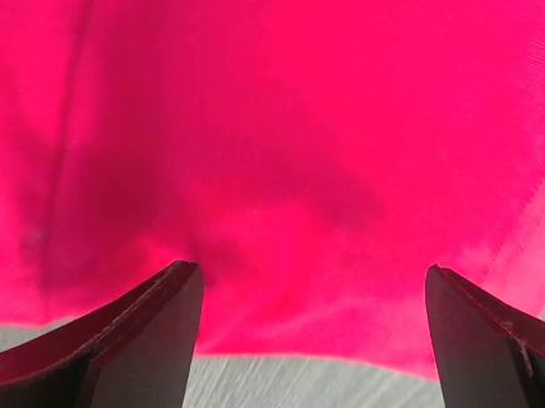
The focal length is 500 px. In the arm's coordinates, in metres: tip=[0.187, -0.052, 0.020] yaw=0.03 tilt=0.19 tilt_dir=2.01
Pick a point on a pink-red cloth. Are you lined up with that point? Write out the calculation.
Pink-red cloth: pixel (318, 102)
Going straight down, the gripper lands at: (314, 259)
Gap right in the picture ≈ 0.001 m
Gap up in the picture ≈ 0.052 m
Picture right, in the arm's axes = (cos(yaw), sin(yaw)) = (cos(0.03), sin(0.03)) = (1.000, 0.030)
Picture up, in the arm's axes = (-sin(yaw), cos(yaw)) = (-0.030, 1.000)
Move = gap right × picture right + gap up × picture up = 0.001 × (1.000, 0.030) + 0.052 × (-0.030, 1.000) = (-0.001, 0.052) m
Goal = tip + move = (0.187, -0.052) + (-0.001, 0.052) = (0.186, 0.000) m
Length of the move = √((-0.001)² + 0.052²) = 0.052 m
Lined up (within 0.02 m)? 0.052 ≥ 0.02, so no
